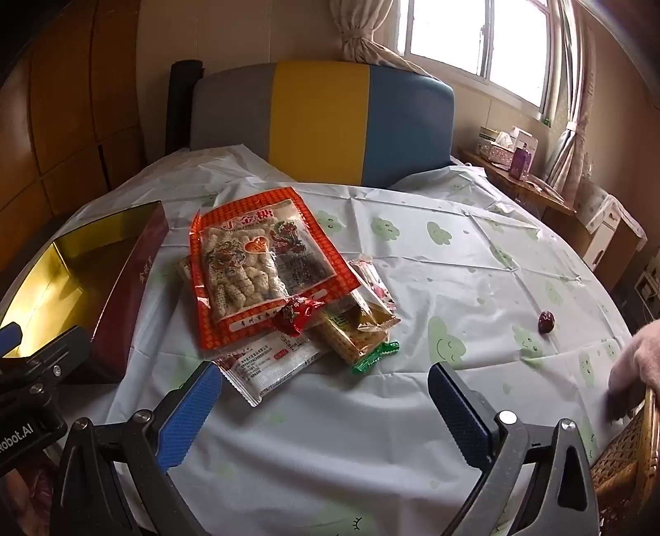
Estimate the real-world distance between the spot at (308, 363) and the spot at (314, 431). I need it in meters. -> 0.056 m
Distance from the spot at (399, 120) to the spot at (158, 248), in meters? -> 0.956 m
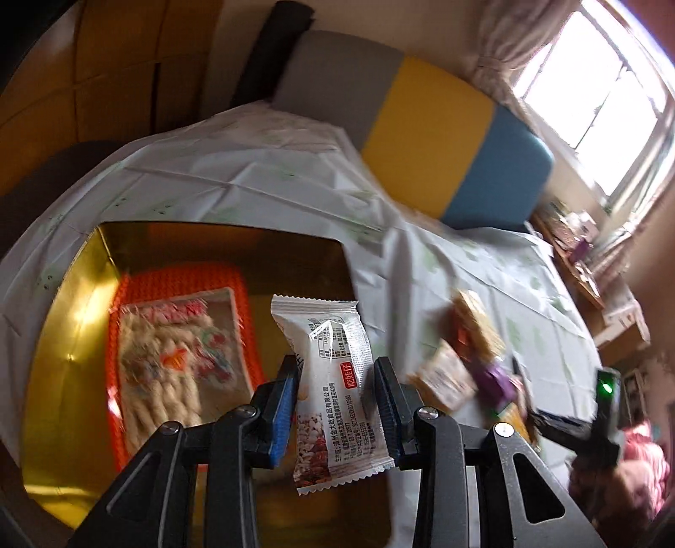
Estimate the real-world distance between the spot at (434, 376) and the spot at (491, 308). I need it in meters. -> 0.229 m
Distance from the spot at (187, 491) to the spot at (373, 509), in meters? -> 0.149 m
